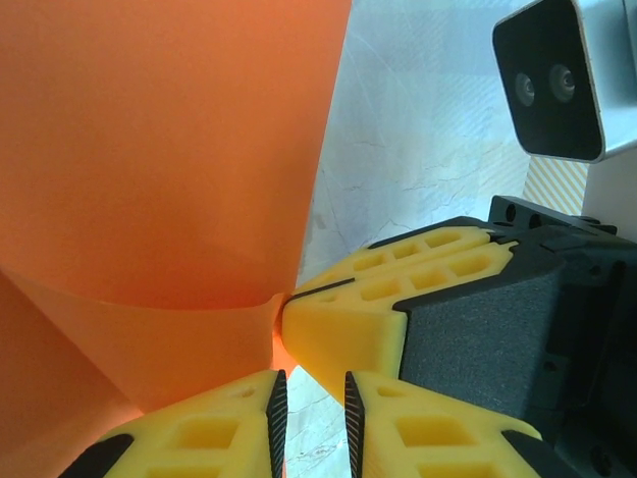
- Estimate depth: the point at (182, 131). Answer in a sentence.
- Looking through the camera, the point at (182, 131) is about 8.4 cm away.
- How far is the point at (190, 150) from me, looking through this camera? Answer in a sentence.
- The point at (190, 150) lies at roughly 8.7 cm from the camera.
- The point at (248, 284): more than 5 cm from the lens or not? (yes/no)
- yes
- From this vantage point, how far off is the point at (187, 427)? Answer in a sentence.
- Looking through the camera, the point at (187, 427) is about 6.9 cm away.
